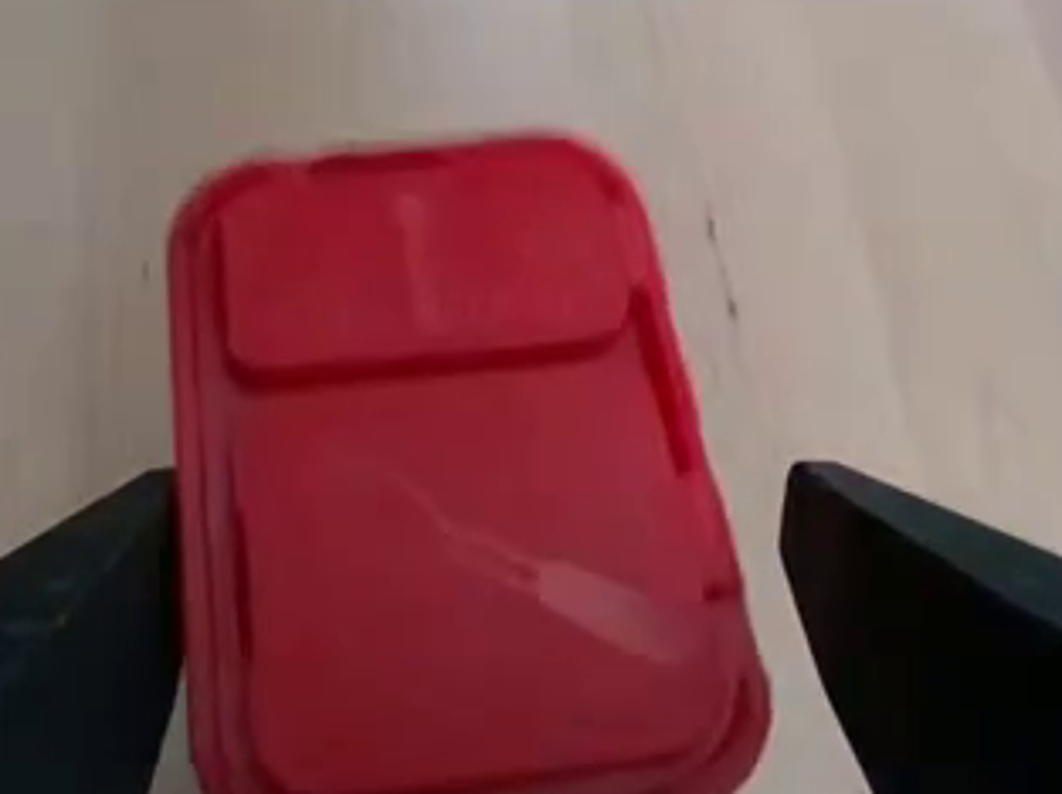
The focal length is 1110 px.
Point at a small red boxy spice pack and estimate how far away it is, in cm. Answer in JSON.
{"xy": [480, 683], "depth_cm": 9.1}
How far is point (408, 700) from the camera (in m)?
0.090
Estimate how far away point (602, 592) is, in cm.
9.4
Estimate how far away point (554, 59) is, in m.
0.218
